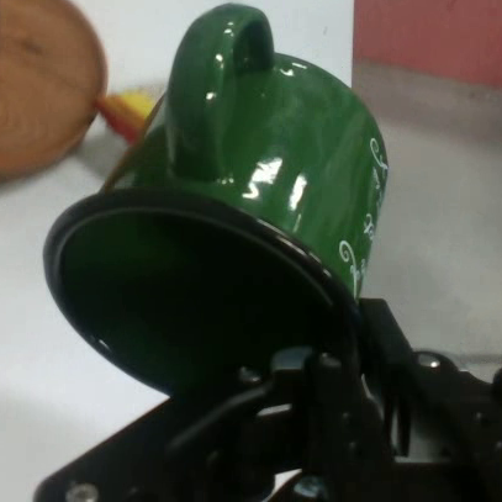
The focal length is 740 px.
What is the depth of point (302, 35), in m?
0.531
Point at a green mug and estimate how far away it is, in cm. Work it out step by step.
Pixel: (216, 255)
Edge pixels: (137, 377), (340, 81)
Size in pixels = √((340 − 137)² + (377 − 81)²) = 359 px
Physical size ≈ 9.9 cm
Distance = focal length × physical size / size in pixels = 740 × 9.9 / 359 = 20.4 cm
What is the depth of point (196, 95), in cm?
14.2
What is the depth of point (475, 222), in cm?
126.3
